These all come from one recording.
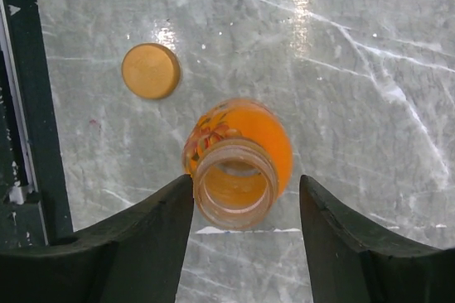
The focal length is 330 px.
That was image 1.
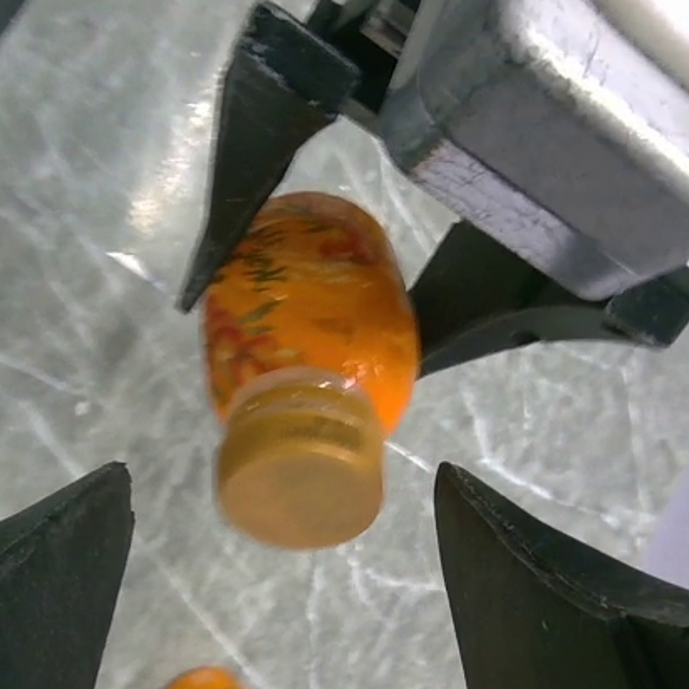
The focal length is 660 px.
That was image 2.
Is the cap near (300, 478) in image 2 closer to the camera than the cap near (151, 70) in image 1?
Yes.
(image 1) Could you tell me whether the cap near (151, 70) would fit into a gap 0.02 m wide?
No.
